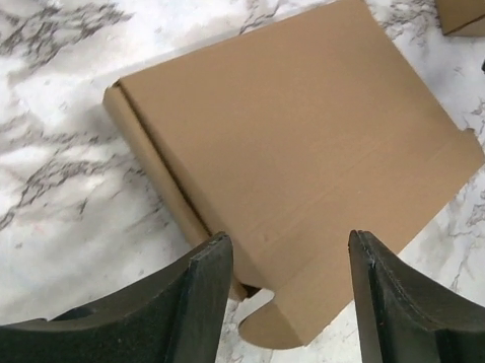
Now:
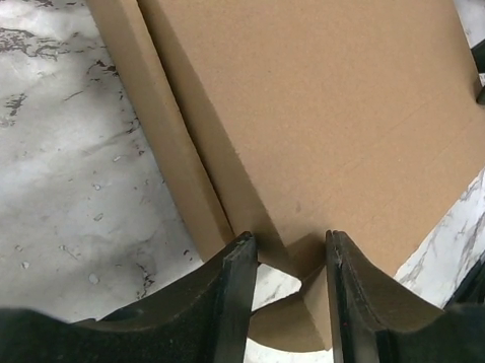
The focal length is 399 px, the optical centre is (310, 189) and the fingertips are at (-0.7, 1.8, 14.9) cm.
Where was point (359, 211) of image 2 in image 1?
[323, 236]
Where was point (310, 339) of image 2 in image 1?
[288, 337]
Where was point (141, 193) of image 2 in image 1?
[169, 252]
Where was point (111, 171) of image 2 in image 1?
[145, 240]
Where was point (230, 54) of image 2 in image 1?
[204, 144]
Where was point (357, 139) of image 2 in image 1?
[316, 182]
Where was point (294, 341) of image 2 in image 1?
[277, 341]
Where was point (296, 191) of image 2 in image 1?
[263, 226]
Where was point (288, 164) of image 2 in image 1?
[255, 208]
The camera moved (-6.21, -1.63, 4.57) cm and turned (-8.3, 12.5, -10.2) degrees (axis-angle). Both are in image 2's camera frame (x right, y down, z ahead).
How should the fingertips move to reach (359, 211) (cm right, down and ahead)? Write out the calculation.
Match in image 1: (323, 236)
Lens distortion: small
With the camera's turn undone = (323, 236) rotated by (8.3, -12.5, 10.2) degrees = (232, 172)
Parallax in x = 232 - 359 = -127 px
Pixels from centre = 232 - 310 = -78 px
Depth = (focal length * move right - pixels from centre * move ahead) / parallax = (399 * (-6.21) - (-78) * 4.57) / (-127) = (-2477.79 - (-356.46)) / (-127) = -2121.33 / (-127) = 16.7 cm
Right of the camera = (x - centre x) * depth / focal length = (359 - 310) * 16.7 / 399 = 2.1 cm
Down from the camera = (y - centre y) * depth / focal length = (211 - 189) * 16.7 / 399 = 0.9 cm
From the fingertips = (right, down, depth) - fingertips = (2.1, 0.9, 16.7) - (-0.7, 1.8, 14.9) = (2.8, -0.9, 1.8) cm
If I closed now, would that point be between the fingertips? no
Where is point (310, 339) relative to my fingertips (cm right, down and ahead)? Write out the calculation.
Match in image 1: (288, 337)
Lens distortion: small
With the camera's turn undone = (288, 337) rotated by (8.3, -12.5, 10.2) degrees = (180, 265)
Parallax in x = 180 - 310 = -130 px
Pixels from centre = 180 - 310 = -130 px
Depth = (focal length * move right - pixels from centre * move ahead) / parallax = (399 * (-6.21) - (-130) * 4.57) / (-130) = (-2477.79 - (-594.1)) / (-130) = -1883.69 / (-130) = 14.5 cm
Right of the camera = (x - centre x) * depth / focal length = (310 - 310) * 14.5 / 399 = 0.0 cm
Down from the camera = (y - centre y) * depth / focal length = (339 - 189) * 14.5 / 399 = 5.5 cm
From the fingertips = (right, down, depth) - fingertips = (0.0, 5.5, 14.5) - (-0.7, 1.8, 14.9) = (0.7, 3.7, -0.4) cm
If I closed now, would that point be between the fingertips? no
